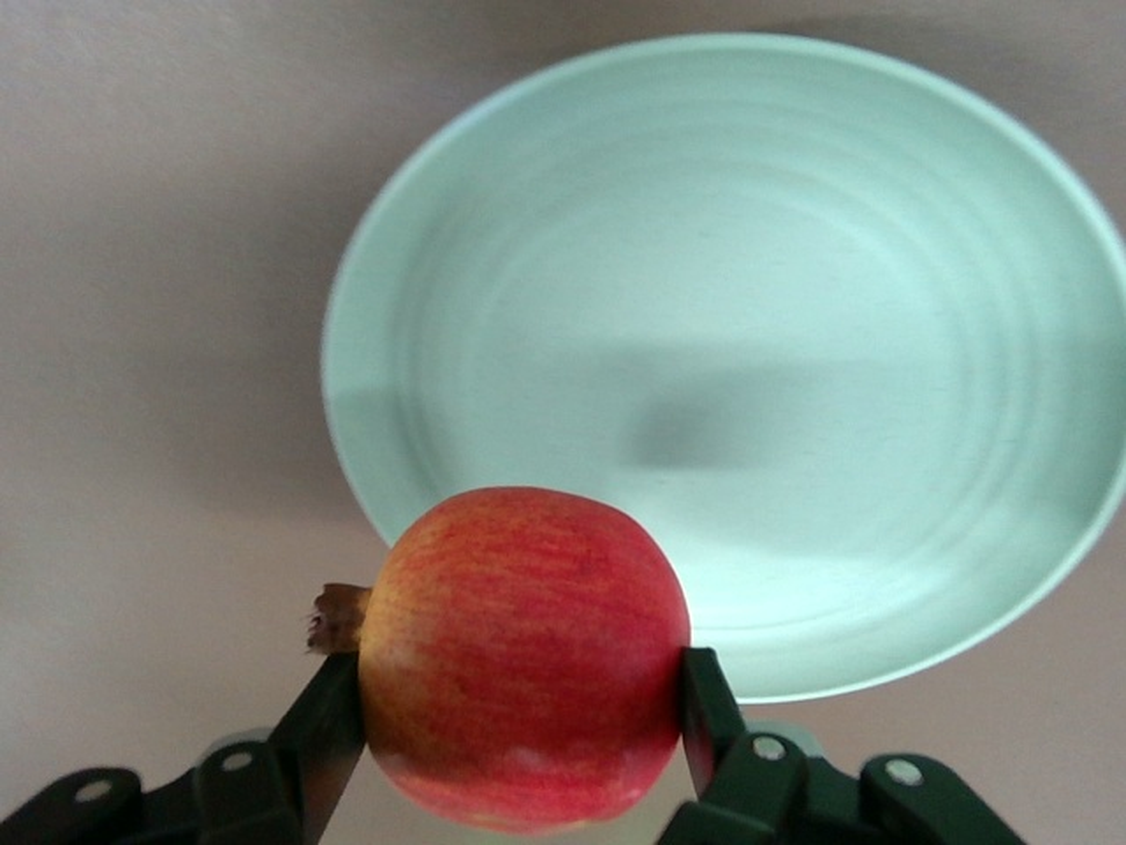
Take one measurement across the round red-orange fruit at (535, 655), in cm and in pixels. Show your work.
True size ~ 7.3 cm
Opposite edges: (371, 752), (674, 574)
Size in pixels = sqrt((674 - 371)**2 + (752 - 574)**2) = 351 px
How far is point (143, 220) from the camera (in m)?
0.216
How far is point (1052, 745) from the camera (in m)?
0.269
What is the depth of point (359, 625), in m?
0.145
